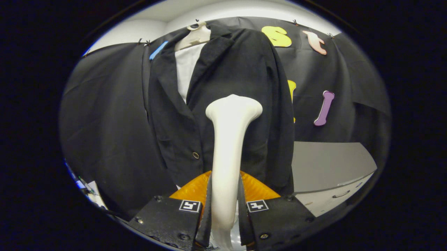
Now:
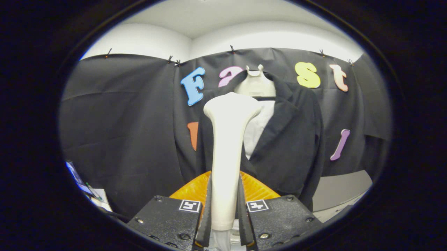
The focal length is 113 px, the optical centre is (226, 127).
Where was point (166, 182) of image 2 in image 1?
[144, 158]
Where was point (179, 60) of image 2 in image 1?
[148, 41]
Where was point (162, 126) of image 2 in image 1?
[133, 101]
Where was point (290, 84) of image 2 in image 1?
[230, 28]
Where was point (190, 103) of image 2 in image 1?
hidden
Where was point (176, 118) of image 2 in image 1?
[145, 91]
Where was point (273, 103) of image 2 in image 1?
[206, 43]
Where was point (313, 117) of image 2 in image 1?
[258, 50]
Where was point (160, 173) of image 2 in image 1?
[136, 149]
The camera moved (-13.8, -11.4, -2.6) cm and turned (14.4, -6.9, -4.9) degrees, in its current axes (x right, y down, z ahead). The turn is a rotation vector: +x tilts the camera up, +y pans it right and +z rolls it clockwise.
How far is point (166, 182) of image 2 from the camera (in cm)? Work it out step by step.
Same point in image 1: (144, 158)
Lens distortion: too large to triangulate
Depth by eye: about 77.5 cm
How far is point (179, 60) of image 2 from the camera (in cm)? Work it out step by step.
Same point in image 1: (148, 41)
Lens distortion: too large to triangulate
Depth by eye: about 89.2 cm
